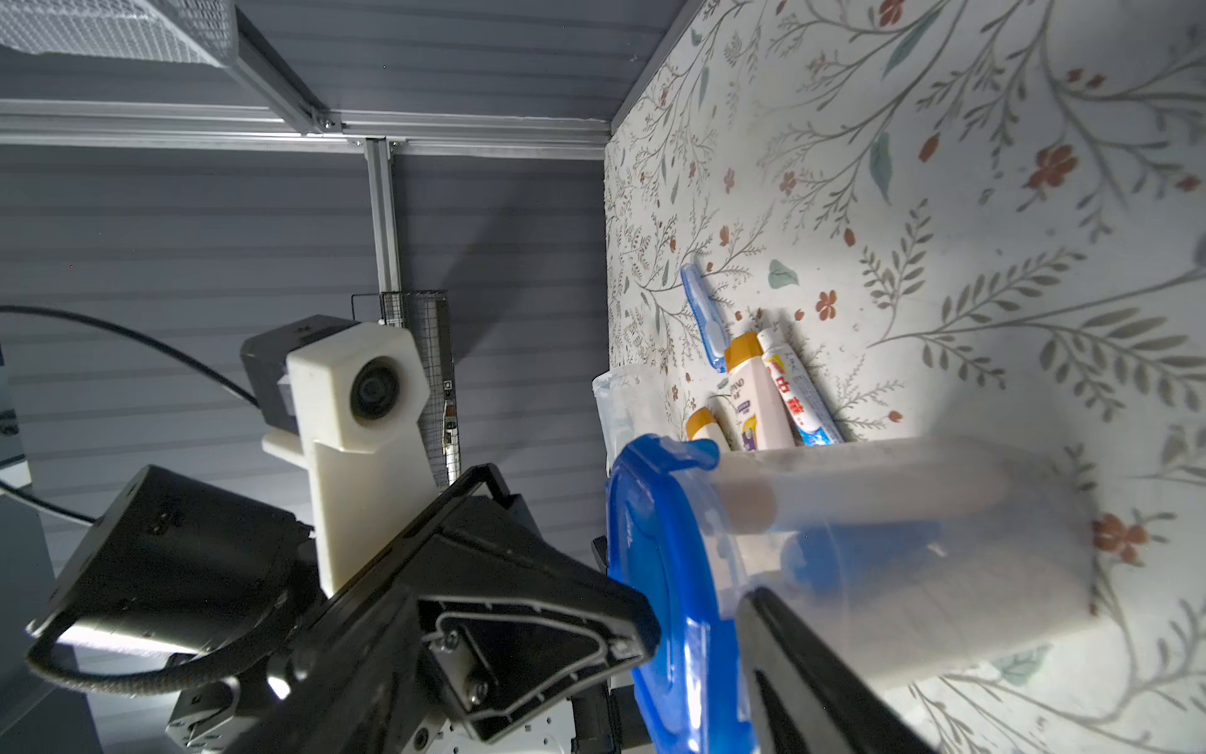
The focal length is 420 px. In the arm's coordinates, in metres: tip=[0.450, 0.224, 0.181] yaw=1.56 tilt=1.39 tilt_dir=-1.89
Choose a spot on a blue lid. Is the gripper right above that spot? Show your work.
Blue lid: pixel (688, 682)
Spot straight below the gripper: (1151, 537)
Offset right in the image ~ -0.005 m
Offset up in the image ~ -0.027 m
Image right, in the arm's axes = (cos(yaw), sin(yaw)) = (cos(1.56), sin(1.56)) = (0.011, 1.000)
Image up, in the arm's axes = (-sin(yaw), cos(yaw)) = (-1.000, 0.011)
Move = offset right * image right + offset up * image up = -0.005 * (0.011, 1.000) + (-0.027) * (-1.000, 0.011) = (0.027, -0.005) m
Goal = tip + move = (0.450, 0.224) + (0.027, -0.005) = (0.477, 0.219) m
Length of the move = sqrt(0.027**2 + (-0.005)**2) = 0.027 m
Lined up (within 0.02 m)? 0.027 >= 0.02, so no
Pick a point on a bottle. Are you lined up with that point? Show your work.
Bottle: pixel (764, 428)
Spot straight below the gripper: (1151, 537)
Offset right in the image ~ -0.153 m
Offset up in the image ~ -0.012 m (as if seen from straight overhead; perspective puts the point's pixel above the landing spot)
Image right, in the arm's axes = (cos(yaw), sin(yaw)) = (cos(1.56), sin(1.56)) = (0.011, 1.000)
Image up, in the arm's axes = (-sin(yaw), cos(yaw)) = (-1.000, 0.011)
Move = offset right * image right + offset up * image up = -0.153 * (0.011, 1.000) + (-0.012) * (-1.000, 0.011) = (0.010, -0.153) m
Goal = tip + move = (0.450, 0.224) + (0.010, -0.153) = (0.460, 0.071) m
Length of the move = sqrt(0.010**2 + (-0.153)**2) = 0.153 m
Lined up (within 0.02 m)? 0.153 >= 0.02, so no
